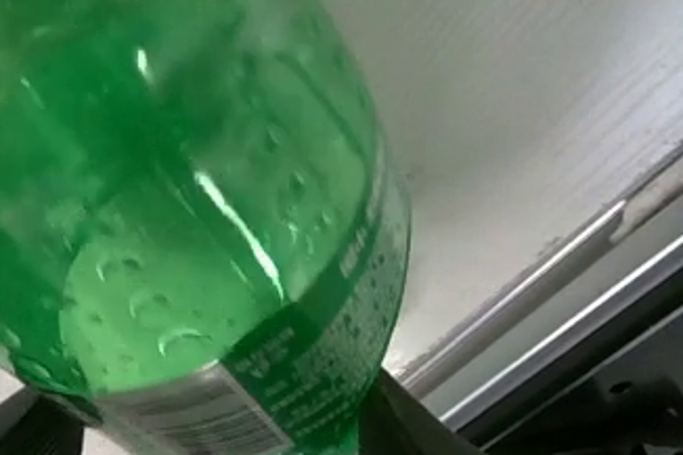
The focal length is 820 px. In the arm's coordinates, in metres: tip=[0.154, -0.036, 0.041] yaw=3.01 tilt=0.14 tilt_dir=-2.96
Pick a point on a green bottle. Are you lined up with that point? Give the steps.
Green bottle: pixel (156, 187)
Spot straight below the gripper: (205, 249)
Error right in the image ≈ -0.008 m
Error up in the image ≈ 0.060 m
Image right, in the arm's axes = (cos(yaw), sin(yaw)) = (cos(3.01), sin(3.01)) = (-0.991, 0.131)
Image up, in the arm's axes = (-sin(yaw), cos(yaw)) = (-0.131, -0.991)
Move = error right × image right + error up × image up = -0.008 × (-0.991, 0.131) + 0.060 × (-0.131, -0.991) = (0.000, -0.061) m
Target = tip + move = (0.154, -0.036) + (0.000, -0.061) = (0.154, -0.097) m
Length of the move = √(0.000² + (-0.061)²) = 0.061 m
Lined up (within 0.02 m)? 0.061 ≥ 0.02, so no
